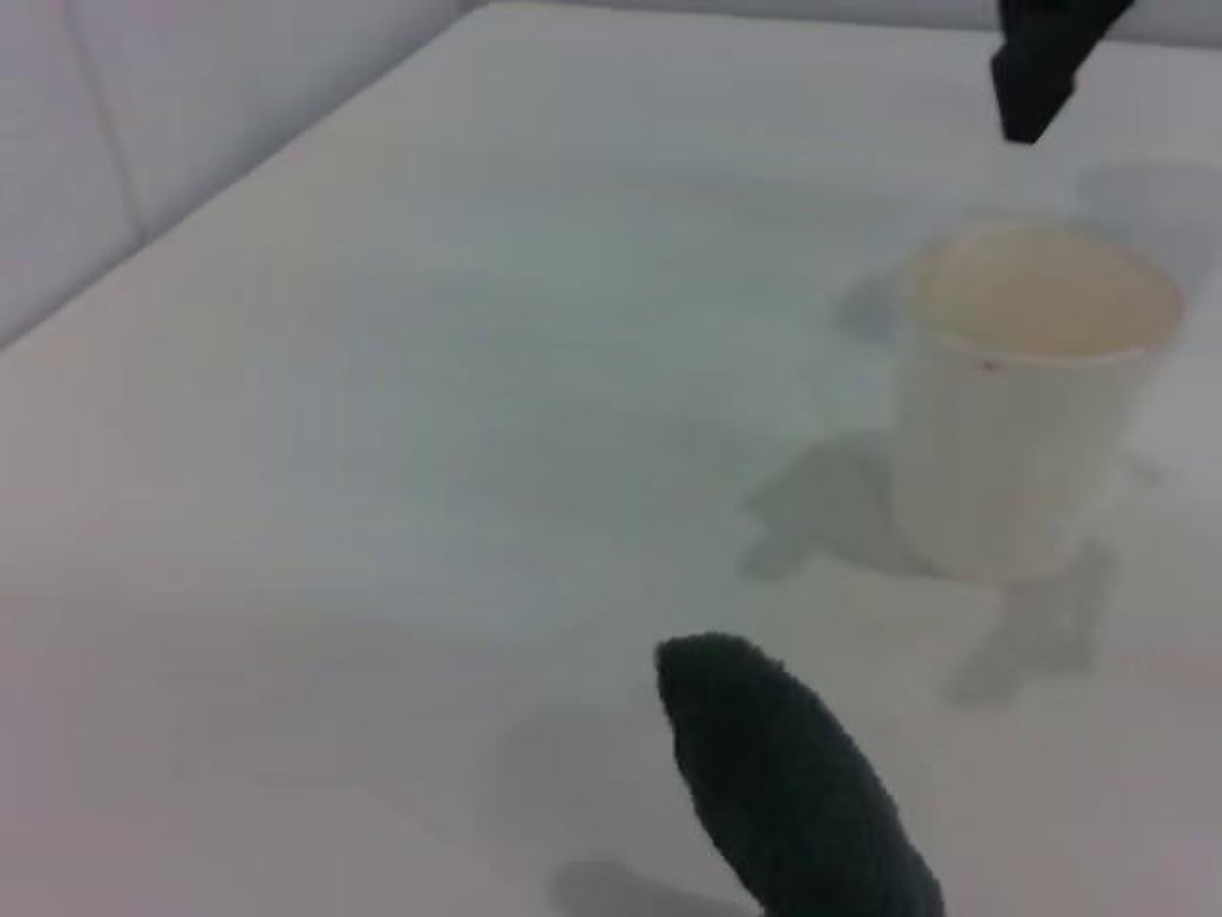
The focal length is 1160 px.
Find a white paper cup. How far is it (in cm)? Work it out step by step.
Location: (1037, 325)
Edge pixels: (924, 557), (1072, 230)
Span in pixels = sqrt((1072 - 924)**2 + (557 - 230)**2) = 359 px
Physical span ~ 10.0 cm
Distance from the camera = focal length * physical span / span in pixels = 1160 * 10.0 / 359 = 32.3 cm
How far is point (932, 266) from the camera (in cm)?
32.7
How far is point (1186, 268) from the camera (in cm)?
48.2
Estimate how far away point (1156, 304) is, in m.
0.304
